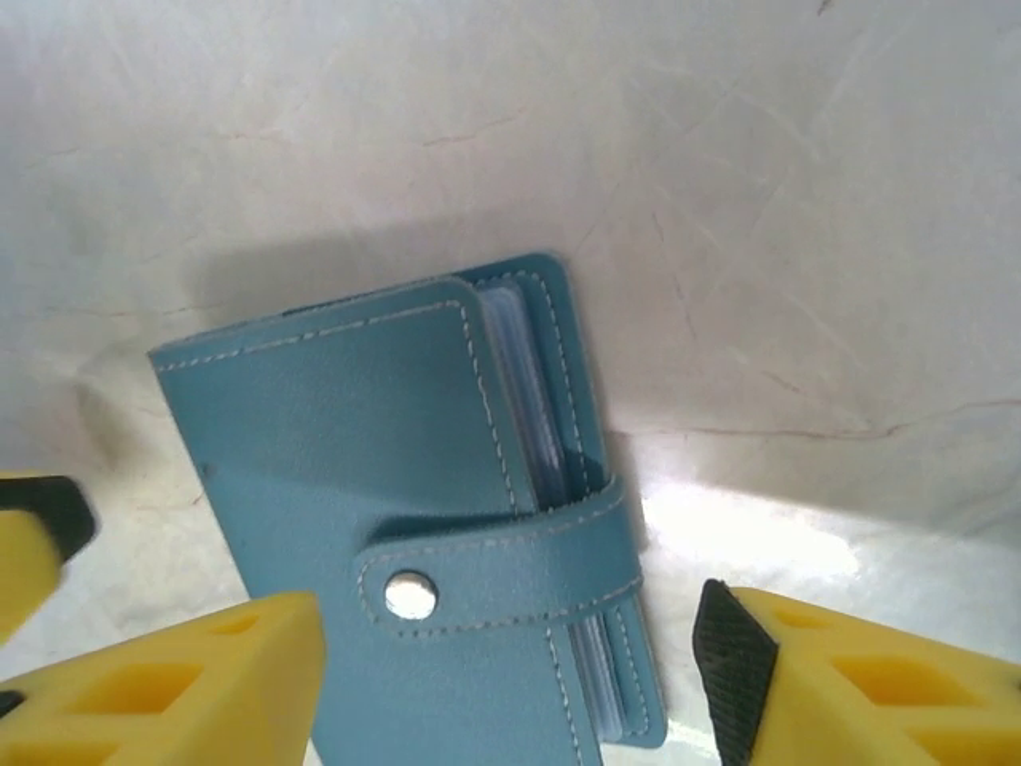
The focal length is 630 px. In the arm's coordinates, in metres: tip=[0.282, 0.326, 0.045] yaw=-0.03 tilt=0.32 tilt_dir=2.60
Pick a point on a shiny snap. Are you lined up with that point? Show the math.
Shiny snap: pixel (412, 597)
Going straight down, the gripper lands at: (535, 569)
Gap right in the image ≈ -0.022 m
Gap up in the image ≈ -0.008 m
Image right, in the arm's axes = (cos(yaw), sin(yaw)) = (cos(-0.03), sin(-0.03)) = (1.000, -0.030)
Image up, in the arm's axes = (-sin(yaw), cos(yaw)) = (0.030, 1.000)
Move = gap right * image right + gap up * image up = -0.022 * (1.000, -0.030) + (-0.008) * (0.030, 1.000) = (-0.022, -0.007) m
Goal = tip + move = (0.282, 0.326) + (-0.022, -0.007) = (0.260, 0.319) m
Distance to move = sqrt((-0.022)^2 + (-0.007)^2) = 0.023 m
Lined up (within 0.02 m)? 0.023 >= 0.02, so no
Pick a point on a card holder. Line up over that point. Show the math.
Card holder: pixel (359, 447)
Going straight down, the gripper lands at: (535, 569)
Gap right in the image ≈ -0.032 m
Gap up in the image ≈ 0.019 m
Image right, in the arm's axes = (cos(yaw), sin(yaw)) = (cos(-0.03), sin(-0.03)) = (1.000, -0.030)
Image up, in the arm's axes = (-sin(yaw), cos(yaw)) = (0.030, 1.000)
Move = gap right * image right + gap up * image up = -0.032 * (1.000, -0.030) + 0.019 * (0.030, 1.000) = (-0.031, 0.020) m
Goal = tip + move = (0.282, 0.326) + (-0.031, 0.020) = (0.251, 0.346) m
Distance to move = sqrt((-0.031)^2 + 0.020^2) = 0.037 m
Lined up already (within 0.02 m)? 0.037 >= 0.02, so no
